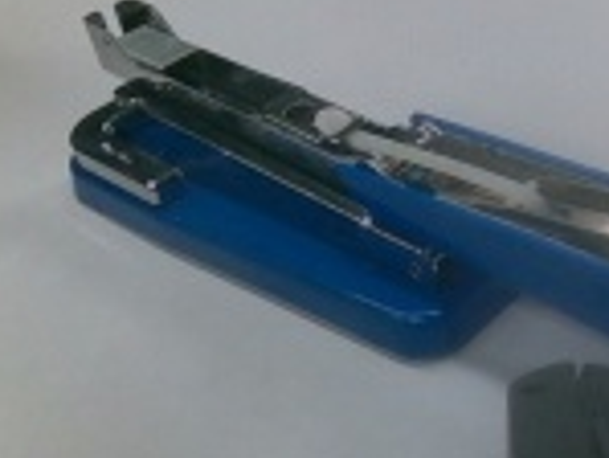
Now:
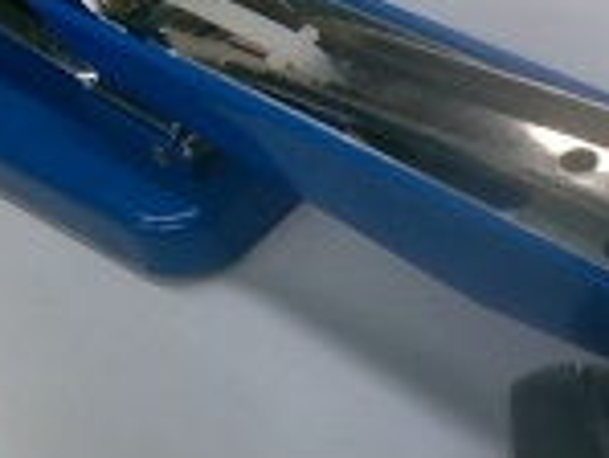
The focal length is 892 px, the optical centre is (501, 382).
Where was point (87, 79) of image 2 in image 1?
[364, 223]
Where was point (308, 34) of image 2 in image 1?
[531, 185]
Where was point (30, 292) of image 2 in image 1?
[312, 370]
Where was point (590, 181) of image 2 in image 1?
out of view
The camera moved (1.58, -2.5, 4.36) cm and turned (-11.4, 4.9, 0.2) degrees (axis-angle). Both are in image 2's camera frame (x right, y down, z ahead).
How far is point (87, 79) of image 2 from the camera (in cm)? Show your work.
Same point in image 1: (364, 223)
Lens distortion: small
Corrected for the turn = (364, 223) rotated by (11.4, -4.9, -0.2) degrees = (273, 26)
Disparity in x = 273 - 87 = 186 px
Pixels from centre = 273 - 501 = -228 px
Depth = (focal length * move right - pixels from centre * move ahead) / disparity = (892 * 1.58 - (-228) * 4.36) / 186 = (1409.36 - (-994.08)) / 186 = 2403.44 / 186 = 12.9 cm
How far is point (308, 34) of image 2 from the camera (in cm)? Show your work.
Same point in image 1: (531, 185)
Lens distortion: small
Corrected for the turn = (531, 185) rotated by (11.4, -4.9, -0.2) degrees = (453, -13)
Disparity in x = 453 - 308 = 145 px
Pixels from centre = 453 - 501 = -48 px
Depth = (focal length * move right - pixels from centre * move ahead) / disparity = (892 * 1.58 - (-48) * 4.36) / 145 = (1409.36 - (-209.28)) / 145 = 1618.64 / 145 = 11.2 cm
